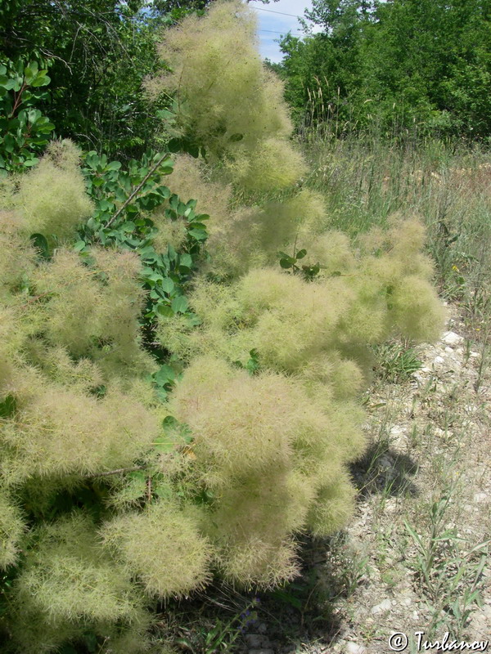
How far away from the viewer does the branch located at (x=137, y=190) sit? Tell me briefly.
The range from the camera to the branch located at (x=137, y=190) is 2.089m.
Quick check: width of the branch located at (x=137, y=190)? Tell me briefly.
From the image, the width of the branch located at (x=137, y=190) is estimated at 0.009m.
